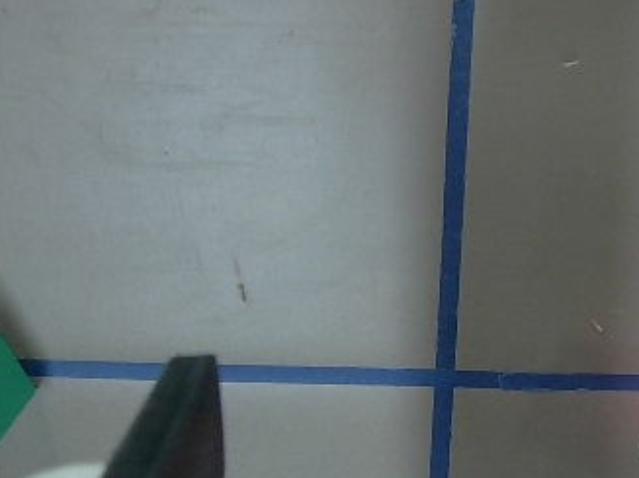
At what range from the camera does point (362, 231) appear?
0.447 meters

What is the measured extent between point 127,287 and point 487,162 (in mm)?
188

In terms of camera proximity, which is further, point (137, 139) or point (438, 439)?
point (438, 439)

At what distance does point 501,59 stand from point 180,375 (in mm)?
305

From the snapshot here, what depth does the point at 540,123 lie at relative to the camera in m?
0.419

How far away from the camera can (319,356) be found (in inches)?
18.68

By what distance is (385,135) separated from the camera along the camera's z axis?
1.406ft

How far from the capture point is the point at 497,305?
45.5cm

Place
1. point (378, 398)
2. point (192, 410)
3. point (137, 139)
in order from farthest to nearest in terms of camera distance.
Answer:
point (378, 398)
point (137, 139)
point (192, 410)

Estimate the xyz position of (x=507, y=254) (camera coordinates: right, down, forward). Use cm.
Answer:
(9.2, 0.8, 44.4)

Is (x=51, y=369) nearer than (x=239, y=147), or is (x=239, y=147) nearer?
(x=239, y=147)

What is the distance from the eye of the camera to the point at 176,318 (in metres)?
0.474

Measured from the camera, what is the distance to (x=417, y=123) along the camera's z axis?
42.5cm

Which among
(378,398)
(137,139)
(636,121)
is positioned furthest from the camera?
(378,398)

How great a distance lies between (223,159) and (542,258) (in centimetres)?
16.2

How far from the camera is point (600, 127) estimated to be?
1.365ft

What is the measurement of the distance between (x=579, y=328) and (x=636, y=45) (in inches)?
5.71

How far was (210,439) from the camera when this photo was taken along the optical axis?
142 millimetres

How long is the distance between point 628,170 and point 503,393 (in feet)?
0.435

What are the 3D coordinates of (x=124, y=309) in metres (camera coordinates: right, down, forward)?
(-0.096, 0.034, 0.475)

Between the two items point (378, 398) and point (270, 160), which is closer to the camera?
point (270, 160)

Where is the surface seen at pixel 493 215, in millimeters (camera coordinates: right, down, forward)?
(84, -11, 438)

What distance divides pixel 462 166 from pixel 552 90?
0.183 feet
